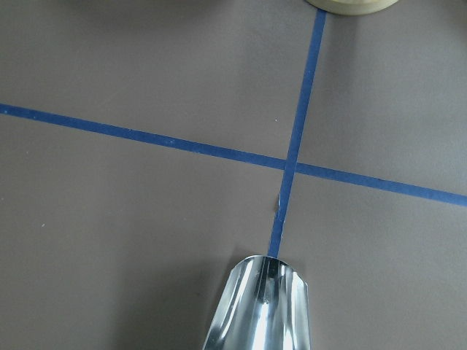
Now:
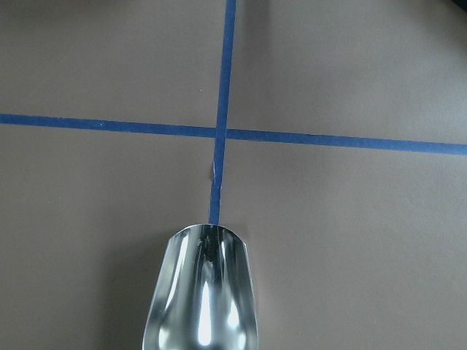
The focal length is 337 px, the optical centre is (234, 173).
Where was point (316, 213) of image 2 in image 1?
[377, 259]
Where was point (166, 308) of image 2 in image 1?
[221, 338]
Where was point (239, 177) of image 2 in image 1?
[304, 213]
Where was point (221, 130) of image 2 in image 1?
[291, 163]
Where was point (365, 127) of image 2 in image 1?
[437, 179]
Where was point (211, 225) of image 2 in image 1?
[271, 258]
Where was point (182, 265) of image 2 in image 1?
[242, 295]
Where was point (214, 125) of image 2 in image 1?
[285, 157]
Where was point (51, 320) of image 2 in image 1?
[98, 331]
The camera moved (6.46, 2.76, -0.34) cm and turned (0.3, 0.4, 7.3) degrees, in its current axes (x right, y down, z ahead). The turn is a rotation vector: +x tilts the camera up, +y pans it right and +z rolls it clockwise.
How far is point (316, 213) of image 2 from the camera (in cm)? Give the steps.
In image 1: (377, 259)
Lens distortion: small
Corrected for the turn = (377, 259) rotated by (-0.3, -0.4, -7.3) degrees = (384, 242)
Shift in x = 384 − 316 = 68 px
Pixels from centre = 384 − 234 = 150 px
Depth = (focal length × move right − pixels from centre × move ahead) ÷ shift = (337 × 6.46 − 150 × (-0.34)) ÷ 68 = (2177.02 − (-51)) ÷ 68 = 2228.02 ÷ 68 = 32.8 cm
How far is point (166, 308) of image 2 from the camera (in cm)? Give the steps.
In image 1: (221, 338)
Lens distortion: small
Corrected for the turn = (221, 338) rotated by (-0.3, -0.4, -7.3) degrees = (240, 341)
Shift in x = 240 − 166 = 74 px
Pixels from centre = 240 − 234 = 6 px
Depth = (focal length × move right − pixels from centre × move ahead) ÷ shift = (337 × 6.46 − 6 × (-0.34)) ÷ 74 = (2177.02 − (-2.04)) ÷ 74 = 2179.06 ÷ 74 = 29.4 cm
